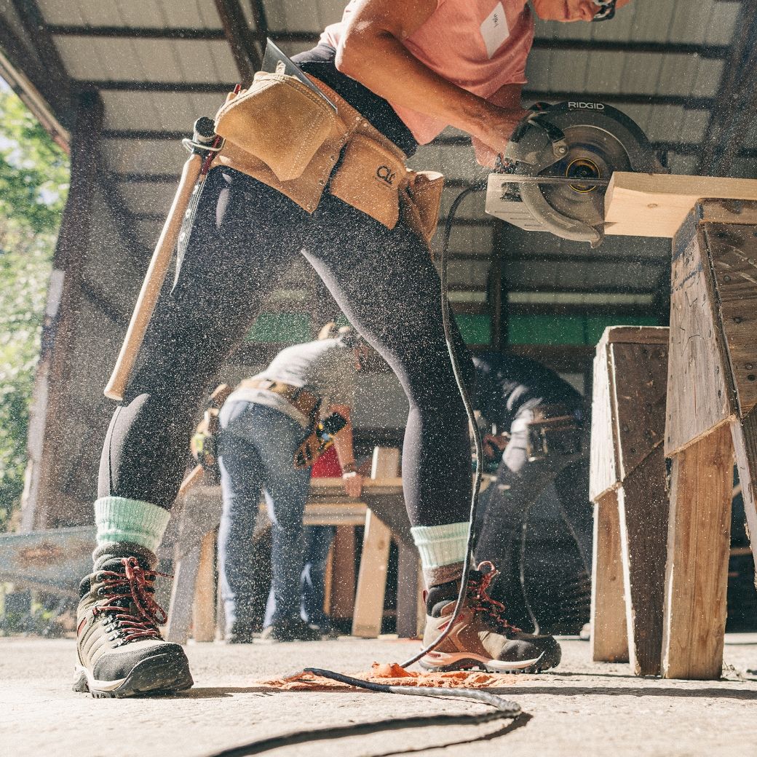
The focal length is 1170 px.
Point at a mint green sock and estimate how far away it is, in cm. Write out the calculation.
Location: (129, 522)
Edges: (94, 516), (165, 528)
Size in pixels = √((165 - 94)² + (528 - 516)²) = 72 px
True size ≈ 9.5 cm
Distance = focal length × true size / size in pixels = 1170 × 9.5 / 72 = 154.4 cm
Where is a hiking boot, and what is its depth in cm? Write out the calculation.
Location: (125, 633)
Edges: (105, 556), (138, 693)
Size in pixels = √((138 - 105)² + (693 - 556)²) = 141 px
True size ≈ 18.0 cm
Distance = focal length × true size / size in pixels = 1170 × 18.0 / 141 = 149.4 cm
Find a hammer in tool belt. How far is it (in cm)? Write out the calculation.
Location: (166, 247)
Edges: (111, 397), (211, 120)
Size in pixels = √((211 - 111)² + (397 - 120)²) = 294 px
True size ≈ 43.6 cm
Distance = focal length × true size / size in pixels = 1170 × 43.6 / 294 = 173.5 cm
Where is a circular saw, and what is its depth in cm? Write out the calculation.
Location: (566, 169)
Edges: (492, 214), (636, 125)
Size in pixels = √((636 - 492)² + (214 - 125)²) = 169 px
True size ≈ 24.8 cm
Distance = focal length × true size / size in pixels = 1170 × 24.8 / 169 = 171.7 cm
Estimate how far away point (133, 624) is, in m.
1.509
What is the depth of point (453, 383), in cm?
177.7
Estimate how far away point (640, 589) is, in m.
1.824
